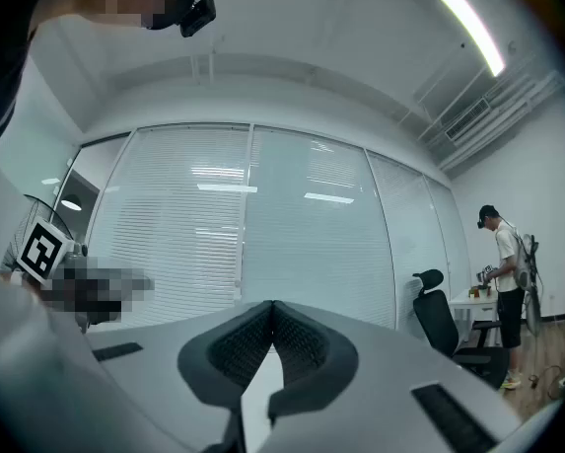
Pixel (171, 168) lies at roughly 83.8 centimetres from the camera.
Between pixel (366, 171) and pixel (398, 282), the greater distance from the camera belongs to pixel (366, 171).
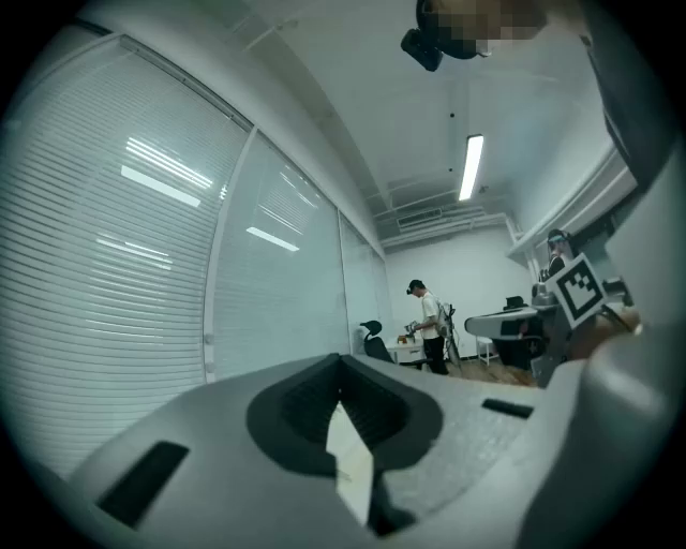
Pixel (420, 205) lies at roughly 316.1 centimetres from the camera.
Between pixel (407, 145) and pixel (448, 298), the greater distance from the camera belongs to pixel (448, 298).
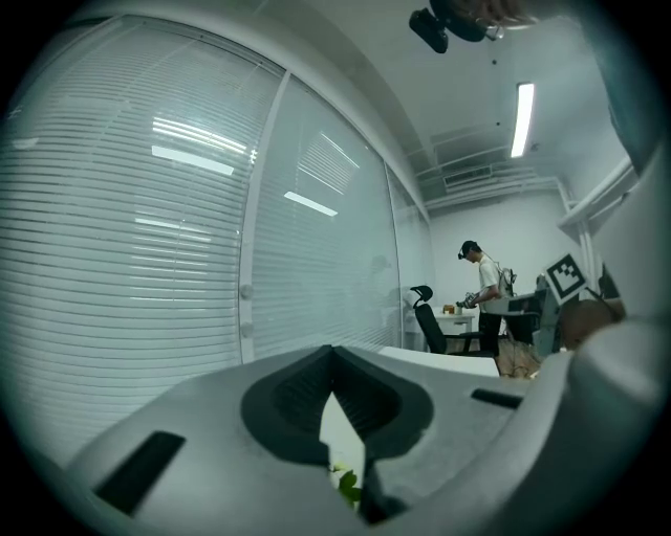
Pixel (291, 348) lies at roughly 45.9 centimetres from the camera.
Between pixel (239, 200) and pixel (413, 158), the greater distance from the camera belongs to pixel (413, 158).
